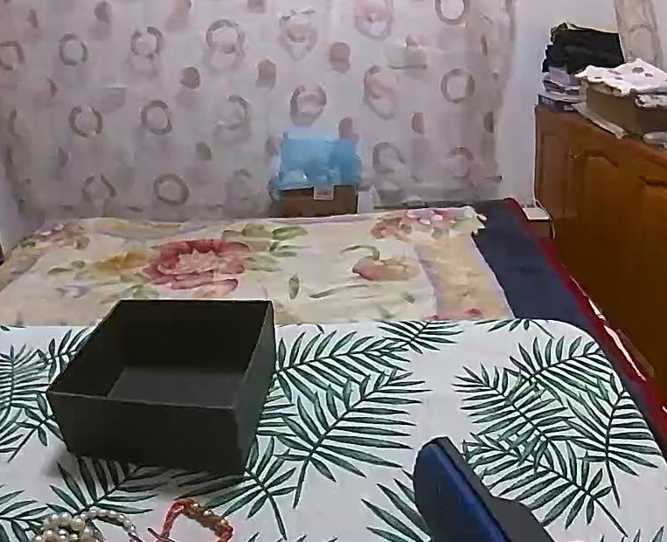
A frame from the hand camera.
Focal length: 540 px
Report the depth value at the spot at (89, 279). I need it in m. 1.244 meters.
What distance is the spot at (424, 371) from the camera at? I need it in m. 0.415 meters.
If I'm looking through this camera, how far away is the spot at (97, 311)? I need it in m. 1.102 meters.
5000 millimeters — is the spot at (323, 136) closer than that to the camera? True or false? True.
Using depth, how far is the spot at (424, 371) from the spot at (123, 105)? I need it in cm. 205.8 centimeters.
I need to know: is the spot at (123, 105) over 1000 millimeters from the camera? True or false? True.
